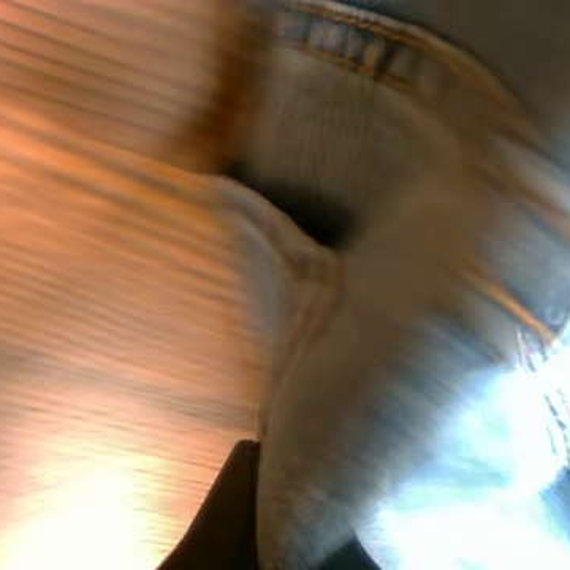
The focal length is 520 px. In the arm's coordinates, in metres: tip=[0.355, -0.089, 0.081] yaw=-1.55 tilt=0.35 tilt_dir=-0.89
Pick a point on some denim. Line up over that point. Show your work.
Denim: pixel (488, 133)
Spot straight below the gripper: (197, 321)
Gap right in the picture ≈ 0.111 m
Gap up in the picture ≈ 0.066 m
Picture right, in the arm's axes = (cos(yaw), sin(yaw)) = (cos(-1.55), sin(-1.55)) = (0.021, -1.000)
Picture up, in the arm's axes = (-sin(yaw), cos(yaw)) = (1.000, 0.021)
Move = gap right × picture right + gap up × picture up = 0.111 × (0.021, -1.000) + 0.066 × (1.000, 0.021) = (0.068, -0.110) m
Target = tip + move = (0.355, -0.089) + (0.068, -0.110) = (0.423, -0.199) m
Length of the move = √(0.068² + (-0.110)²) = 0.129 m
Lined up to begin with (within 0.02 m)? 0.129 ≥ 0.02, so no
